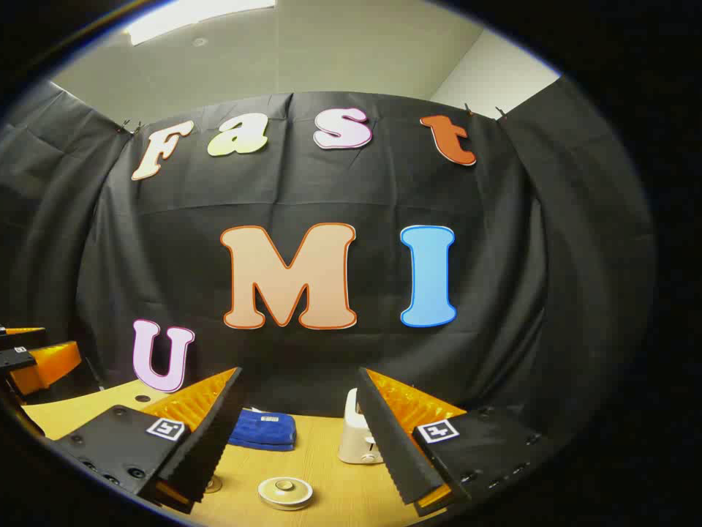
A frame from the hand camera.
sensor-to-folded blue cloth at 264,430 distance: 40.2 centimeters
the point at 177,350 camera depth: 50.7 centimeters
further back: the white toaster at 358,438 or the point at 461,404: the point at 461,404
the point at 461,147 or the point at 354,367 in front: the point at 354,367
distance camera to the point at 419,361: 57.1 centimeters
